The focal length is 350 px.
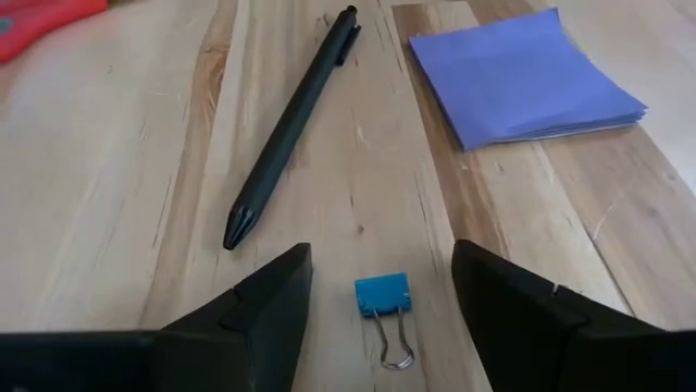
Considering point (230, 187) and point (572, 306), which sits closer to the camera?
point (572, 306)

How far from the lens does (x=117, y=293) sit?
94mm

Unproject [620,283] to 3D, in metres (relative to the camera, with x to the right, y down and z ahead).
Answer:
(0.069, 0.022, 0.091)

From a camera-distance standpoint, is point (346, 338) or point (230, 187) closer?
point (346, 338)

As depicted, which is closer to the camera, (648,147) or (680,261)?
(680,261)

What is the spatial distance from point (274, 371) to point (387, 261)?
0.131 ft

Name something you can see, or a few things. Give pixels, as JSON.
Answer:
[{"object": "small blue binder clip", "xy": [383, 294]}, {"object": "black pen", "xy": [291, 125]}]

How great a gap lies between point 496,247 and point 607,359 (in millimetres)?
49

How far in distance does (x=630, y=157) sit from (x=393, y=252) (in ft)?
0.274

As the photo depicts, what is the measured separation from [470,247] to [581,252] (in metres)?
0.031

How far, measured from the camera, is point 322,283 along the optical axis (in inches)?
3.70

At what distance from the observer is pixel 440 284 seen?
0.093 metres

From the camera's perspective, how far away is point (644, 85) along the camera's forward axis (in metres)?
0.129

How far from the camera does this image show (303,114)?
0.122m

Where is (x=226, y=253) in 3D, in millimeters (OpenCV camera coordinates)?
(-36, 16, 99)

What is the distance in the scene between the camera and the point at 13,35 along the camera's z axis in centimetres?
15.3

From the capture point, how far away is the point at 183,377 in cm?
3.8

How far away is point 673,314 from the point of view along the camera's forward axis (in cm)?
8.7
